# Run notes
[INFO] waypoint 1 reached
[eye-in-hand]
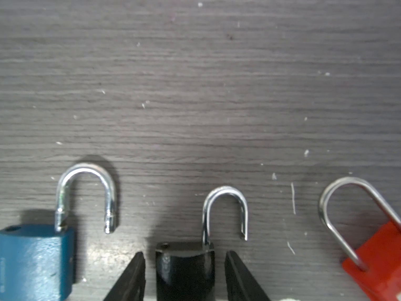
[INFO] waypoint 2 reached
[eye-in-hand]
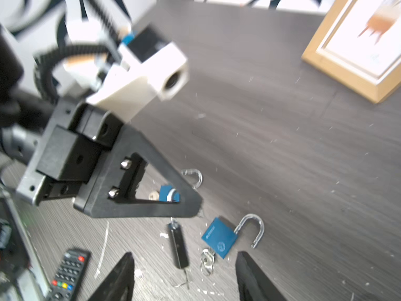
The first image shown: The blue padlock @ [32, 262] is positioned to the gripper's left.
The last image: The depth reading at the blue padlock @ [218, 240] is 235 millimeters.
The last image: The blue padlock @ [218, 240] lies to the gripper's right.
